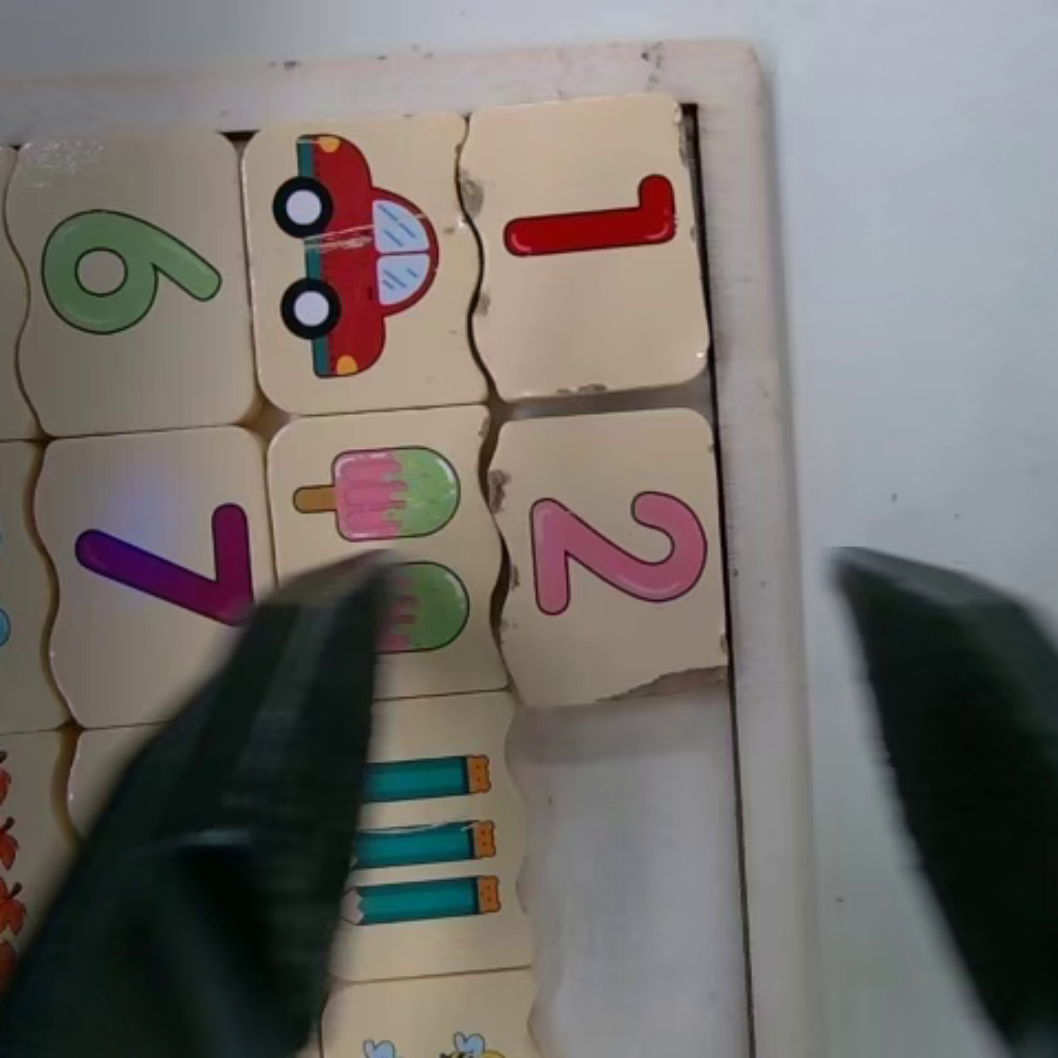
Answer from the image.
<question>Going left to right through the image, is the tile at (362, 241) the first of the pink numeral at (563, 538) and the tile at (362, 241) you would count?</question>
<answer>yes</answer>
<question>A person faces the camera. To push the pink numeral at (563, 538) toward the tile at (362, 241), which way should they slide it, their right or left?</question>
<answer>right</answer>
